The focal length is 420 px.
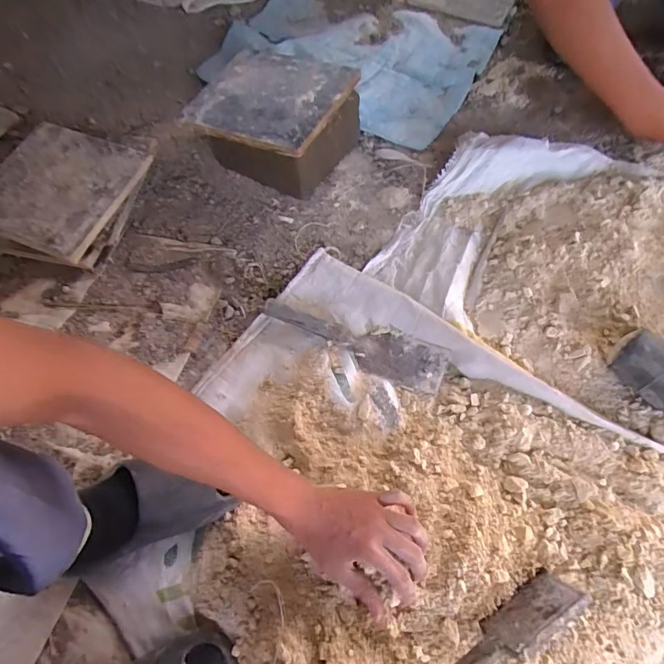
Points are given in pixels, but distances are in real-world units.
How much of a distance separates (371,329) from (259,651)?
398mm

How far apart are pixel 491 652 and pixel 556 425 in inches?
9.81

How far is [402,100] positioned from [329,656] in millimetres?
955

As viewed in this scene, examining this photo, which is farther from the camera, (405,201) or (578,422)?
(405,201)

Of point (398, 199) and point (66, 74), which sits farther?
point (66, 74)

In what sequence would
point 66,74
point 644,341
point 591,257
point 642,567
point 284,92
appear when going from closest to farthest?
point 642,567, point 644,341, point 591,257, point 284,92, point 66,74

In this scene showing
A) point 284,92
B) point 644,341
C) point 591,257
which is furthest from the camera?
point 284,92

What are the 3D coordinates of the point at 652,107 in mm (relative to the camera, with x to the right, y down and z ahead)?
(521, -364, 678)

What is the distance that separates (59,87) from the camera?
3.104 feet

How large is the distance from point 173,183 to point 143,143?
86 mm

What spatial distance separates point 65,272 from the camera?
0.728 metres

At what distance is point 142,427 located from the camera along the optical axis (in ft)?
1.030

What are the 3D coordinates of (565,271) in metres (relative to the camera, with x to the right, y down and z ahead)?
(0.338, -0.088, 0.606)

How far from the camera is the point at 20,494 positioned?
306 millimetres

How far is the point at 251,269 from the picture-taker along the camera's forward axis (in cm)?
69.6

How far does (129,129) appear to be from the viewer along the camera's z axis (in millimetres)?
848

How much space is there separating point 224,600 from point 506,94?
3.342ft

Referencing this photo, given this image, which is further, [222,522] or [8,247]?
[8,247]

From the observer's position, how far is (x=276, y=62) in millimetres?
781

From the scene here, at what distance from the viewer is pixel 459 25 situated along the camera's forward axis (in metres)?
1.008

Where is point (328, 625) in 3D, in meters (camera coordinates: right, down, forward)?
(-0.003, 0.284, 0.412)

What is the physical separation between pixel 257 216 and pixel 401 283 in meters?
0.284

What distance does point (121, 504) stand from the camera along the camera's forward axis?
0.461 m
